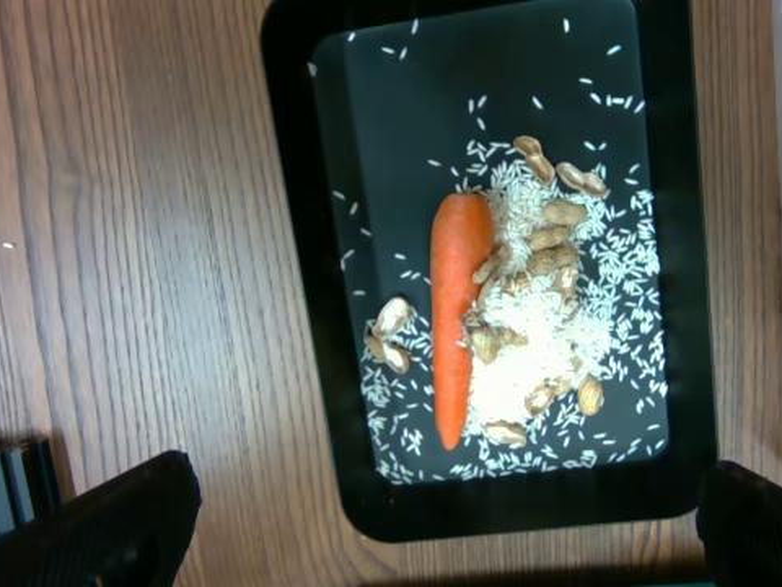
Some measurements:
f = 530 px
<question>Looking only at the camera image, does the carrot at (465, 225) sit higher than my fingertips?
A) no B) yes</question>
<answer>B</answer>
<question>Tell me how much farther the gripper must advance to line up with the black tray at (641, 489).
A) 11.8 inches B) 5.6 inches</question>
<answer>B</answer>
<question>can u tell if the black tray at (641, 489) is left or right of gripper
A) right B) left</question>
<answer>A</answer>
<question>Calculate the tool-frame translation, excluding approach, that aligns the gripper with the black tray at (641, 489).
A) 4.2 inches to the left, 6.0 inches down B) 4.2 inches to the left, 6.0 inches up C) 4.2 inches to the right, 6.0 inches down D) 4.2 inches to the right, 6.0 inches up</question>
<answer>C</answer>
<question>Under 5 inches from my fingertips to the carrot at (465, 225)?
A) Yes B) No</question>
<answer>B</answer>
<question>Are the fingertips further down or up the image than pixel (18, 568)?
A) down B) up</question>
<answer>B</answer>
